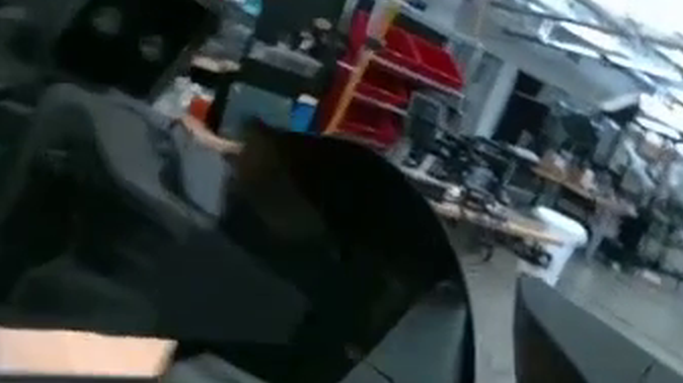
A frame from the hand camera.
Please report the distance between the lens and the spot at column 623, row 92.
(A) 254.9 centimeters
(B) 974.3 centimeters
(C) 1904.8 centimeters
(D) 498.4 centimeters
D
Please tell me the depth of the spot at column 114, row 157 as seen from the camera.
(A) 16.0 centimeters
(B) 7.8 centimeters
A
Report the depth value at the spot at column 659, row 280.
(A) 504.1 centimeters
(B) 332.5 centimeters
A
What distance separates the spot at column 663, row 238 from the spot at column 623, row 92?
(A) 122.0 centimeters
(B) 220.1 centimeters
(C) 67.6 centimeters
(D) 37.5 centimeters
A
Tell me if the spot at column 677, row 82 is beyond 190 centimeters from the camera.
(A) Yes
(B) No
A
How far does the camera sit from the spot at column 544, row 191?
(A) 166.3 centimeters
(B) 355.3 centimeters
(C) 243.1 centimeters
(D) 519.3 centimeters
D
